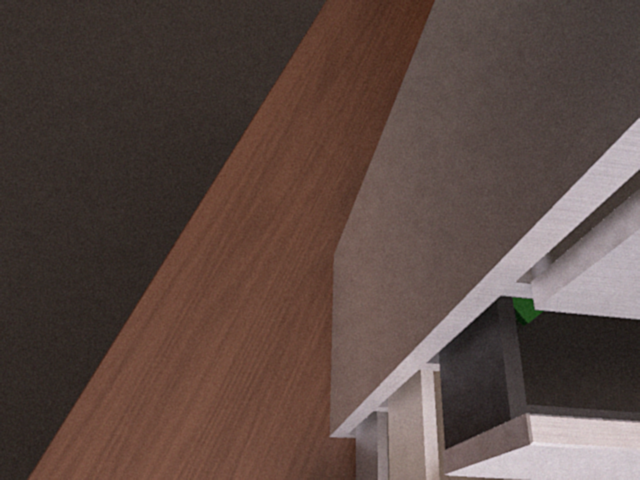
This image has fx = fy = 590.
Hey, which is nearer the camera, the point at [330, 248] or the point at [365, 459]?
The point at [365, 459]
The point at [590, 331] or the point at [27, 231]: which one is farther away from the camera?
The point at [27, 231]
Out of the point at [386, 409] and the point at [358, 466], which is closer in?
The point at [386, 409]
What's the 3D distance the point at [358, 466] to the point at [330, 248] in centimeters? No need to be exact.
About 23 centimetres
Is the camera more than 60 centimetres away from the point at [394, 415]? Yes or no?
No
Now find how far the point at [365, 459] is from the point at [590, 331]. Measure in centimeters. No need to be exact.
About 23 centimetres
